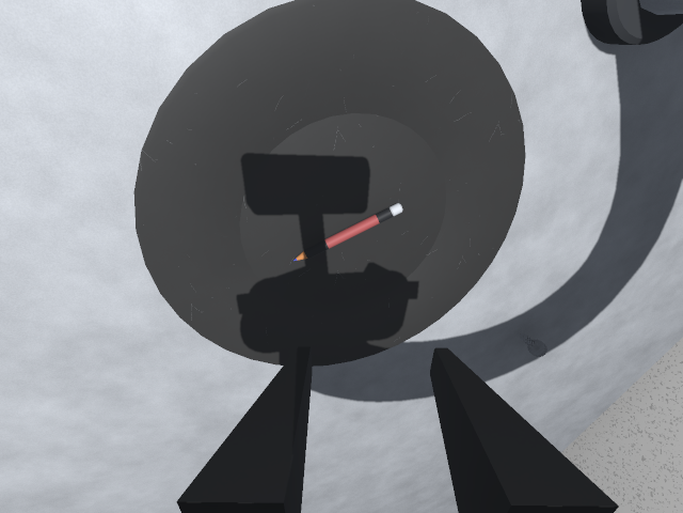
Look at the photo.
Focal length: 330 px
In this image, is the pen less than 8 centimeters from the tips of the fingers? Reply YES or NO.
NO
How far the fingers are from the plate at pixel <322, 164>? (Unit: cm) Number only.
13.5
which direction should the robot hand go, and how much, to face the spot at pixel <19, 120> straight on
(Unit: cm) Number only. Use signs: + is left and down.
[16.4, -6.3]
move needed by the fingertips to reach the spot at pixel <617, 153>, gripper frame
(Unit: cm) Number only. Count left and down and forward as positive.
[-21.9, -2.4, 20.4]
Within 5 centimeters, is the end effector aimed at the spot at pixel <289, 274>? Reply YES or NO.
NO
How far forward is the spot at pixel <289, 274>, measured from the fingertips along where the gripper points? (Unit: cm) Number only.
12.7
